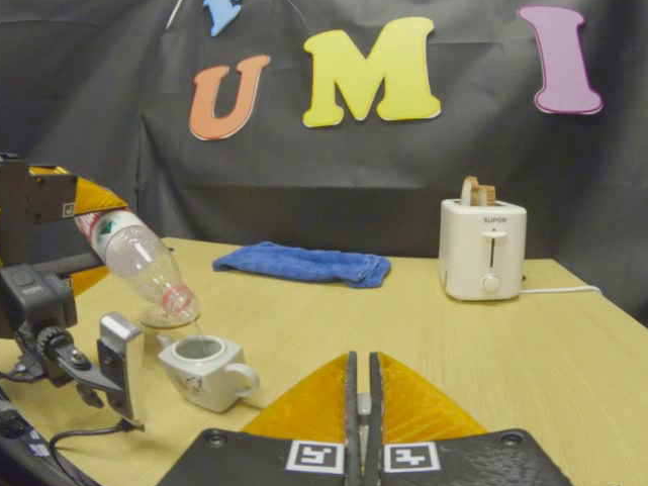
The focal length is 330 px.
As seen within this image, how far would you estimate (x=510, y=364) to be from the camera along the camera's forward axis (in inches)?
11.05

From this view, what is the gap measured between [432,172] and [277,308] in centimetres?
44.3

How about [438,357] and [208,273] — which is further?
[208,273]

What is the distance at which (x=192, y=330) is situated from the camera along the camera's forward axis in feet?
1.31

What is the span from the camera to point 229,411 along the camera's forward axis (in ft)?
0.79

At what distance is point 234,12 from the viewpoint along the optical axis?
83.6 centimetres

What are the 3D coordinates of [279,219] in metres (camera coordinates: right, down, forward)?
(-0.118, -0.068, 0.844)

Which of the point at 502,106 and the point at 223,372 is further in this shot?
the point at 502,106

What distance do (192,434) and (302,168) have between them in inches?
27.52

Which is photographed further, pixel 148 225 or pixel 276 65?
pixel 148 225

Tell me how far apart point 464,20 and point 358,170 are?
0.49 m

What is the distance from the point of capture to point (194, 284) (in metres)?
0.58

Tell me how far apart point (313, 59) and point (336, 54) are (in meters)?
0.07

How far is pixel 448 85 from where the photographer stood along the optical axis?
0.58 m

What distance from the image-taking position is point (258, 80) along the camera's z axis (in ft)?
2.66

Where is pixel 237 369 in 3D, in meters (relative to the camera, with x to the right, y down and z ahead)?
(-0.073, 0.116, 0.237)

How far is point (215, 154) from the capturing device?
2.959 feet

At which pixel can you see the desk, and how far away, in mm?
[577, 368], 237 mm

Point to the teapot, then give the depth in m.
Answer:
(206, 370), 0.225 m
